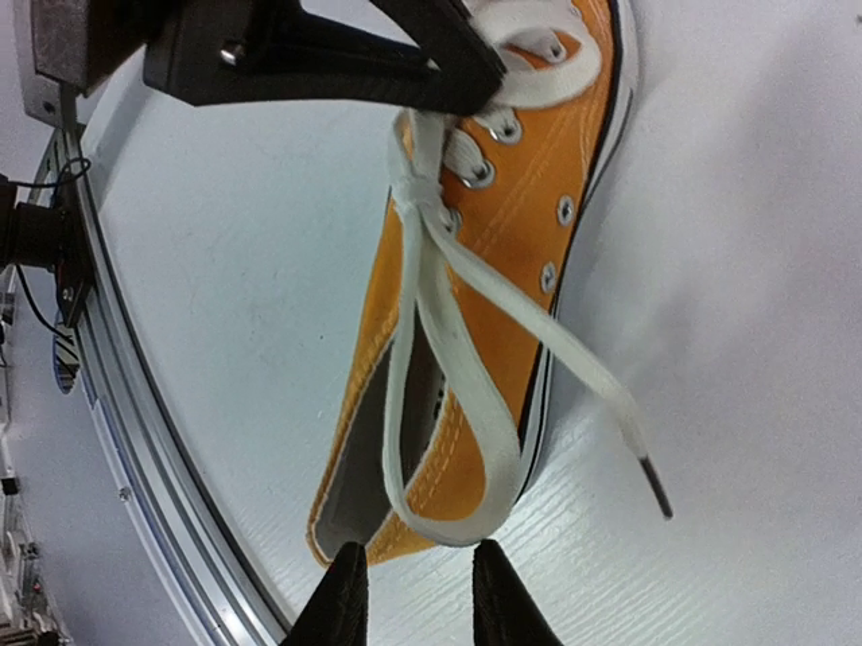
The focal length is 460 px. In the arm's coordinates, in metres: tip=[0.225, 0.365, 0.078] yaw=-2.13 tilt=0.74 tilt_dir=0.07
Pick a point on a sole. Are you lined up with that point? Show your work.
Sole: at (534, 424)
Spot straight below the gripper: (451, 541)
Offset right in the picture ≈ 0.007 m
Offset up in the picture ≈ 0.023 m
Picture right, in the arm's axes = (cos(yaw), sin(yaw)) = (cos(-2.13), sin(-2.13)) = (-0.531, -0.848)
Picture up, in the arm's axes = (-sin(yaw), cos(yaw)) = (0.848, -0.531)
Move = offset right × picture right + offset up × picture up = 0.007 × (-0.531, -0.848) + 0.023 × (0.848, -0.531) = (0.016, -0.018) m
New position = tip + move = (0.225, 0.365) + (0.016, -0.018) = (0.241, 0.347) m
Distance to move = √(0.016² + (-0.018)²) = 0.024 m
Lined up (within 0.02 m)? 0.024 ≥ 0.02, so no
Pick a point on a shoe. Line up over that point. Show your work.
Shoe: at (441, 423)
Spot straight below the gripper: (451, 541)
Offset right in the picture ≈ -0.006 m
Offset up in the picture ≈ 0.028 m
Picture right, in the arm's axes = (cos(yaw), sin(yaw)) = (cos(-2.13), sin(-2.13)) = (-0.531, -0.848)
Picture up, in the arm's axes = (-sin(yaw), cos(yaw)) = (0.848, -0.531)
Move = offset right × picture right + offset up × picture up = -0.006 × (-0.531, -0.848) + 0.028 × (0.848, -0.531) = (0.027, -0.010) m
New position = tip + move = (0.225, 0.365) + (0.027, -0.010) = (0.252, 0.355) m
Distance to move = √(0.027² + (-0.010)²) = 0.029 m
Lined up already (within 0.02 m)? 0.029 ≥ 0.02, so no
